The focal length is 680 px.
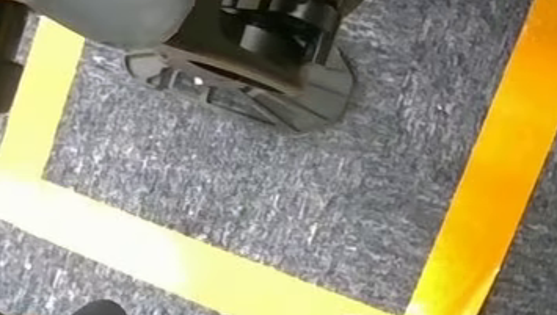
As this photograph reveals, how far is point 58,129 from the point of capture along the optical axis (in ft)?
2.522

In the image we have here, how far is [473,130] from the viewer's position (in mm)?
689

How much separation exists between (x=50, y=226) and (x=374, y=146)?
379 millimetres

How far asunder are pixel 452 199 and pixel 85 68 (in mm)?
426

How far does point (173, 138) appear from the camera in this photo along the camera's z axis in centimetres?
74.4

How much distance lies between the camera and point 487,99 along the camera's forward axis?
0.687 meters

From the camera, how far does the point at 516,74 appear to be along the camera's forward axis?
68.3 cm

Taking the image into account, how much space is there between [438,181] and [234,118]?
21.9 cm

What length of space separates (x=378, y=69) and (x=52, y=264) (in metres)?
0.427

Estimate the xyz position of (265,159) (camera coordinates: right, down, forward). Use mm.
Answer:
(-15, 2, 725)

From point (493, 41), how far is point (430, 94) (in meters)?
0.077

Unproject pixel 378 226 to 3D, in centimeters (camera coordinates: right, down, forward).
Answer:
(9.9, 7.1, 70.1)

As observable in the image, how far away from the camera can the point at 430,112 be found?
697 millimetres

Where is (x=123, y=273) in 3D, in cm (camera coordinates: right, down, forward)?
(-17.7, 13.2, 75.0)

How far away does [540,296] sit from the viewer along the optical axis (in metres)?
0.671

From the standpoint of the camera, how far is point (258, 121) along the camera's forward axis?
2.386 ft

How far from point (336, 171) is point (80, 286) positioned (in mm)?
320

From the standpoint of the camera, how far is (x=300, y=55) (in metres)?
0.299
